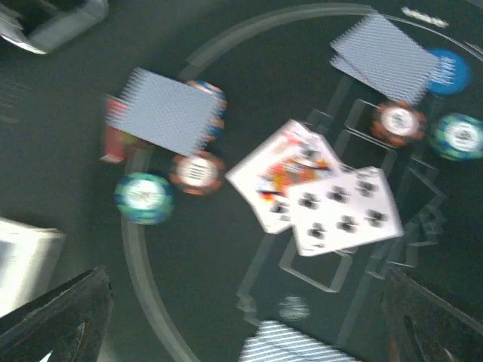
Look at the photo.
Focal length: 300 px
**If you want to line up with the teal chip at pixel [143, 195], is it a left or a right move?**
left

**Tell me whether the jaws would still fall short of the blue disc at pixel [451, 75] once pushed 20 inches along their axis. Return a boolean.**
false

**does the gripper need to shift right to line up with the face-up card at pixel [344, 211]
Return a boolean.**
true

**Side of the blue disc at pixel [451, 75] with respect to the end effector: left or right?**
right

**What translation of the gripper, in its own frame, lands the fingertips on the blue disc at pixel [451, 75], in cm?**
19.6 centimeters to the right, 4.1 centimeters up, 22.7 centimeters forward

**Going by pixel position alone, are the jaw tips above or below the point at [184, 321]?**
above

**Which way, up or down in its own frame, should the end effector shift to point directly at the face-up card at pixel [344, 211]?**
down

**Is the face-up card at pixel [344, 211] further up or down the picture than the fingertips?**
up

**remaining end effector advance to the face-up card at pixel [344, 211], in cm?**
approx. 14.6 centimeters

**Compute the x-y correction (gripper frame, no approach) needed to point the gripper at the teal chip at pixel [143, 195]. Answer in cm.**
8.8 centimeters to the left, 5.1 centimeters down

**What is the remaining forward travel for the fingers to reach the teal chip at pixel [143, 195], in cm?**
approx. 15.3 centimeters

